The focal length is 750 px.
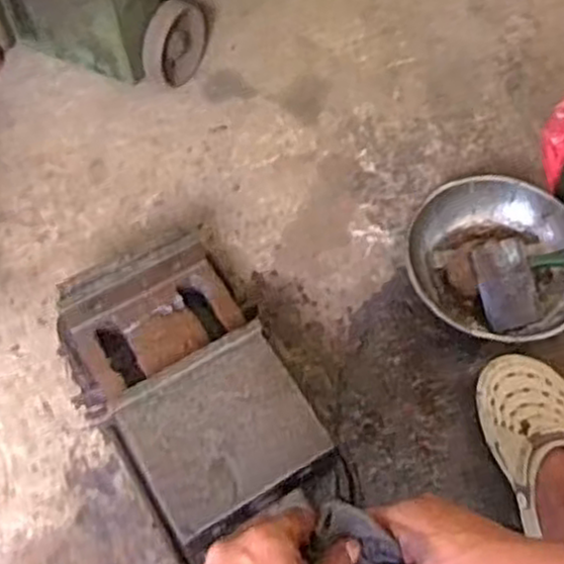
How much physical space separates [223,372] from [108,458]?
0.680 feet

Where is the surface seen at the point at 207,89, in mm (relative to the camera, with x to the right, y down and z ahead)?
(-118, -315, 1242)

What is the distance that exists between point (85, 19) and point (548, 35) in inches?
30.39

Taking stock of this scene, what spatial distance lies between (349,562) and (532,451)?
16.54 inches

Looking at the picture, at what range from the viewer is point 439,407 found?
940mm

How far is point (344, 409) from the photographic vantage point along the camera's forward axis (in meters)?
0.946

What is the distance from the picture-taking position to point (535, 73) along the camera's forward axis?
1234 millimetres

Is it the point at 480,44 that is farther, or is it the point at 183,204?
the point at 480,44

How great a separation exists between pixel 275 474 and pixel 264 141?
57.9cm

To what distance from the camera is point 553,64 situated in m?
1.249

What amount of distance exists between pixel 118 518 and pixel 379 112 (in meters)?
0.712

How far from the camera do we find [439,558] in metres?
0.440

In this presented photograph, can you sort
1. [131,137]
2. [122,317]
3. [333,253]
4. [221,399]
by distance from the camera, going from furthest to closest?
[131,137] → [333,253] → [122,317] → [221,399]

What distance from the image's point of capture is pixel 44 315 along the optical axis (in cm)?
104.9

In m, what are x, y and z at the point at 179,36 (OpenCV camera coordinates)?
(-0.157, -0.384, 1.193)

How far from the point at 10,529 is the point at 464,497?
0.527 meters

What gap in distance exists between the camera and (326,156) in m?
1.166

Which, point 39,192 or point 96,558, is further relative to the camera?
point 39,192

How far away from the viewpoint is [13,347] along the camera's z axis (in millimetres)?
1030

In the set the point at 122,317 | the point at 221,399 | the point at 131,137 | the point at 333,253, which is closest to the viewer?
the point at 221,399

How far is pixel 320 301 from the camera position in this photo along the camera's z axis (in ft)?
3.368

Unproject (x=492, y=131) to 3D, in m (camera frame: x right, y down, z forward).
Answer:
(0.335, -0.238, 1.164)
